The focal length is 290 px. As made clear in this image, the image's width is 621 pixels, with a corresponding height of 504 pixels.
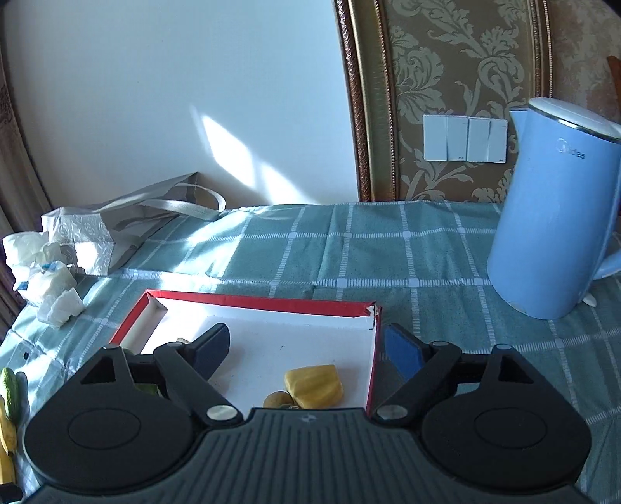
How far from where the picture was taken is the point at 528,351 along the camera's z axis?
0.767 ft

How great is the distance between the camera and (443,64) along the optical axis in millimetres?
377

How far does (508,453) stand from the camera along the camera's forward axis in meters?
0.037

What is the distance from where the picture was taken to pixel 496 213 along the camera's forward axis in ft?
1.380

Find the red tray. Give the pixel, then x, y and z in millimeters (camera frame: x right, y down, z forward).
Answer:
(255, 300), at (-58, 48, 325)

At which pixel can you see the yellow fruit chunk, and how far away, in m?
(313, 385), 0.239 m

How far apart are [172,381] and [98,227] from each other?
0.517m

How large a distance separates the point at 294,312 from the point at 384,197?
345 millimetres

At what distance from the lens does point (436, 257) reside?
368 millimetres

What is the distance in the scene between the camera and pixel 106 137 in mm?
669

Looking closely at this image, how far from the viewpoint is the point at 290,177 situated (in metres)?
0.677

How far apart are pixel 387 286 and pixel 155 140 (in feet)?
2.270

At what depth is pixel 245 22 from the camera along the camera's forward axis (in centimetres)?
44.2

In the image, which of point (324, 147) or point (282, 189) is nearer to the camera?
point (324, 147)

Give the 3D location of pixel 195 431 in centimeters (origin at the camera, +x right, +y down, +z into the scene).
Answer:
(-2.3, 3.6, 5.0)

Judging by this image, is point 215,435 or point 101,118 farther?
point 101,118

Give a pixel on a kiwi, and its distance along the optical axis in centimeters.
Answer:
(278, 399), 23.4 centimeters

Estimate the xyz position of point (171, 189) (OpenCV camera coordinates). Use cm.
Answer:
(-31.4, -16.1, 61.2)

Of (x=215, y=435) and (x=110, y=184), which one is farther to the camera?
(x=110, y=184)

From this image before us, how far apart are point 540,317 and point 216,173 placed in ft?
2.416
